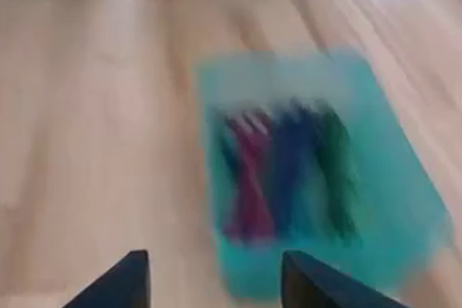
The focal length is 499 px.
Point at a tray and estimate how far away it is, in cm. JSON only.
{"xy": [410, 235], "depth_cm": 27.4}
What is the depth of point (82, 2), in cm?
60.5
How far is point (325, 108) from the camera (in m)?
0.39
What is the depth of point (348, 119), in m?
0.37
